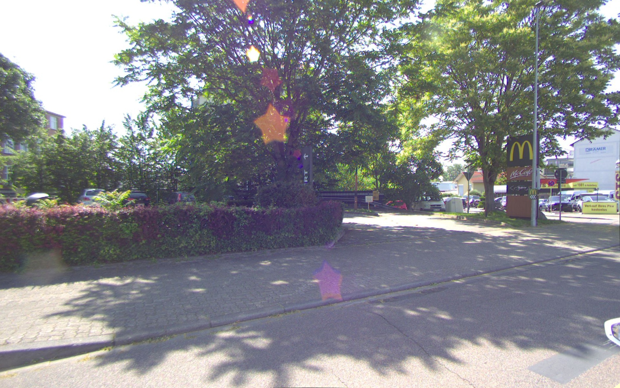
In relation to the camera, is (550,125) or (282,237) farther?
(550,125)

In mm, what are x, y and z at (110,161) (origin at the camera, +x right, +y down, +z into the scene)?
(-17287, -2866, 27175)

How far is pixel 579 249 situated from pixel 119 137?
29.4 meters

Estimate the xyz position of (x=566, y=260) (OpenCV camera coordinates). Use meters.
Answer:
(6.36, 1.54, 7.96)

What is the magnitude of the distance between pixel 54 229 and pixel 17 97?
14514 millimetres

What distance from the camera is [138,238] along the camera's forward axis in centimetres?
646

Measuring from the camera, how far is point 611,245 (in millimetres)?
10507

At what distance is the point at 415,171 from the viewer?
25.4m

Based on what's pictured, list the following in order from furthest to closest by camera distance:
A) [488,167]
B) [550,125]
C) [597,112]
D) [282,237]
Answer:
1. [488,167]
2. [550,125]
3. [597,112]
4. [282,237]

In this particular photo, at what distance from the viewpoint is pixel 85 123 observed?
26.7 meters

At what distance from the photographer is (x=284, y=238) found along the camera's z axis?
8.24 meters

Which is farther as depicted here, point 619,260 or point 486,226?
point 486,226

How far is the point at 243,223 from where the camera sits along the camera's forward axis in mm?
7577

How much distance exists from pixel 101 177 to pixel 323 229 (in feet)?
81.4

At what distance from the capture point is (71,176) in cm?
2630

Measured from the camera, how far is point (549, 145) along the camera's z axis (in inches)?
714

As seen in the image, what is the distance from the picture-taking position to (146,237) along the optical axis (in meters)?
6.51

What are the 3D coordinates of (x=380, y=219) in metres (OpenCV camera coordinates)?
(3.81, 1.22, 17.75)

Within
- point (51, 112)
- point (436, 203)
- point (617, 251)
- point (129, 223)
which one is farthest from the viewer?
point (51, 112)

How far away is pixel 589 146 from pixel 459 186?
26.9 m

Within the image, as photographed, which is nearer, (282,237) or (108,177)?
(282,237)

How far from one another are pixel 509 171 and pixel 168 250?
57.6ft

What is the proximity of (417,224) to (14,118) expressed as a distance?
20.4m
